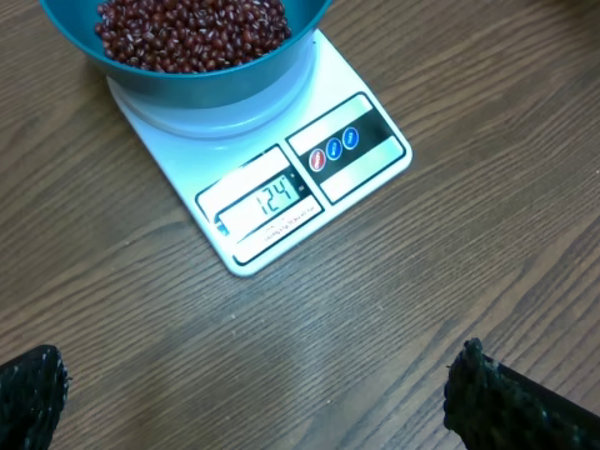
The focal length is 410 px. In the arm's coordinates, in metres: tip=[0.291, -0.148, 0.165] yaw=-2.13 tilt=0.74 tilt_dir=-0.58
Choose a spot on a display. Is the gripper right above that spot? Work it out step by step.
Display: pixel (258, 208)
Spot straight below the gripper: (257, 352)
Error right in the image: about 0.000 m
Error up in the image: about 0.091 m
Image right, in the arm's axes = (cos(yaw), sin(yaw)) = (cos(-2.13), sin(-2.13)) = (-0.531, -0.848)
Image up, in the arm's axes = (-sin(yaw), cos(yaw)) = (0.848, -0.531)
Move = error right * image right + error up * image up = 0.000 * (-0.531, -0.848) + 0.091 * (0.848, -0.531) = (0.077, -0.048) m
New position = tip + move = (0.291, -0.148) + (0.077, -0.048) = (0.368, -0.196) m
Distance to move = sqrt(0.077^2 + (-0.048)^2) = 0.091 m
Lined up (within 0.02 m)? 0.091 >= 0.02, so no
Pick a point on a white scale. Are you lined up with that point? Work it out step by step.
White scale: pixel (271, 160)
Spot straight below the gripper: (257, 352)
Error right in the image: about 0.008 m
Error up in the image: about 0.123 m
Image right, in the arm's axes = (cos(yaw), sin(yaw)) = (cos(-2.13), sin(-2.13)) = (-0.531, -0.848)
Image up, in the arm's axes = (-sin(yaw), cos(yaw)) = (0.848, -0.531)
Move = error right * image right + error up * image up = 0.008 * (-0.531, -0.848) + 0.123 * (0.848, -0.531) = (0.100, -0.072) m
New position = tip + move = (0.291, -0.148) + (0.100, -0.072) = (0.391, -0.220) m
Distance to move = sqrt(0.100^2 + (-0.072)^2) = 0.123 m
Lined up (within 0.02 m)? 0.123 >= 0.02, so no
